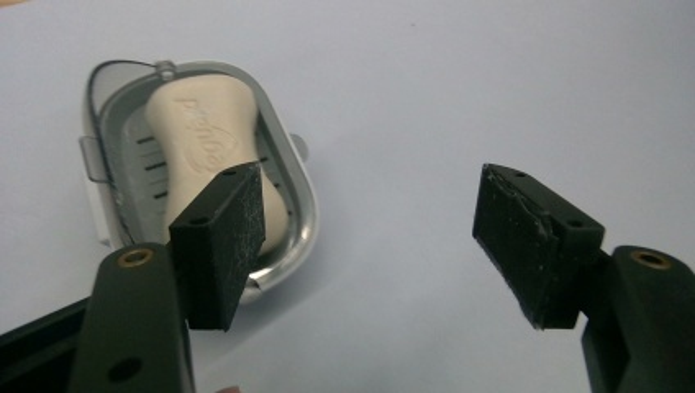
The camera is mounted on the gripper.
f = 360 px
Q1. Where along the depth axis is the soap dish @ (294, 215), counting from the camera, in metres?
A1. 0.171 m

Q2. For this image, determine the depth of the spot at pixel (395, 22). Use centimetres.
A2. 28.5 cm

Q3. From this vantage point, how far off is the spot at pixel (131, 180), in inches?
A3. 6.8 in

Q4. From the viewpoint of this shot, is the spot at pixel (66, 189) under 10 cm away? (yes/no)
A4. No

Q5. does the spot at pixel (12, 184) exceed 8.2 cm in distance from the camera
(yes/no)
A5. Yes

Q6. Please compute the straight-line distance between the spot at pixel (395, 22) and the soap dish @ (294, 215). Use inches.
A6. 7.8 in

